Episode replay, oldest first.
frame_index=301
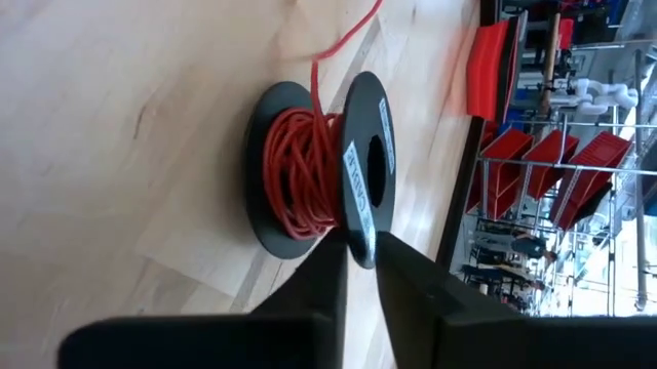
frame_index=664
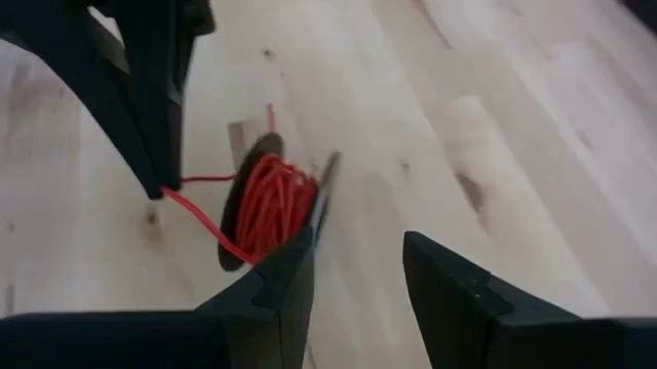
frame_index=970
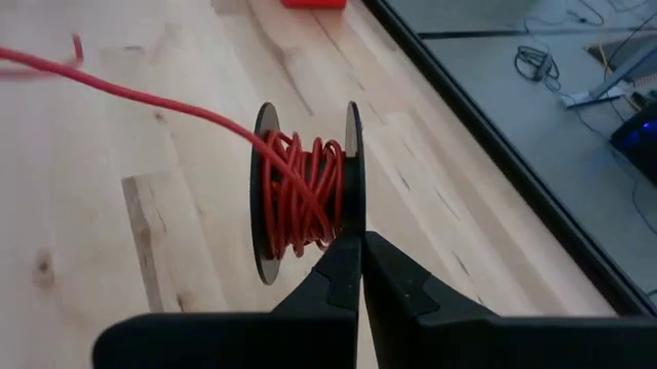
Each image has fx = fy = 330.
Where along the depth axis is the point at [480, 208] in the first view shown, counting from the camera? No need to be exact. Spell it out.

One hundred forty-five inches

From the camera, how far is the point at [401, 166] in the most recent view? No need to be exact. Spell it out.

Thirteen inches

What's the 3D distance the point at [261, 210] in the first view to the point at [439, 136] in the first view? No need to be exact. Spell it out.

Ten inches

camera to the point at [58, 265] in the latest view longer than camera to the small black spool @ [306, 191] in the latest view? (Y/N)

Y

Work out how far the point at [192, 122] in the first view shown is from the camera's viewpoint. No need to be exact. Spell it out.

Three inches

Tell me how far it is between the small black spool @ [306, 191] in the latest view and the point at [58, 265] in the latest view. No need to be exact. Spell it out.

Eight inches

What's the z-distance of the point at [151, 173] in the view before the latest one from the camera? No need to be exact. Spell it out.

Five inches

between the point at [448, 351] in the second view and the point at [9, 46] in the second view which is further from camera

The point at [9, 46] in the second view

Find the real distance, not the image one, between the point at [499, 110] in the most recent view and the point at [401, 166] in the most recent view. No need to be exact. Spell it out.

Seventy-one inches

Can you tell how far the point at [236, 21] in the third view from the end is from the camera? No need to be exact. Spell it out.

Four inches

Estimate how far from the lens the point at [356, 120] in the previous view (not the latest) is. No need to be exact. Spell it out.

Nine inches

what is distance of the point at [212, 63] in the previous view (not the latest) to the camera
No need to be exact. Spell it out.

Nine inches

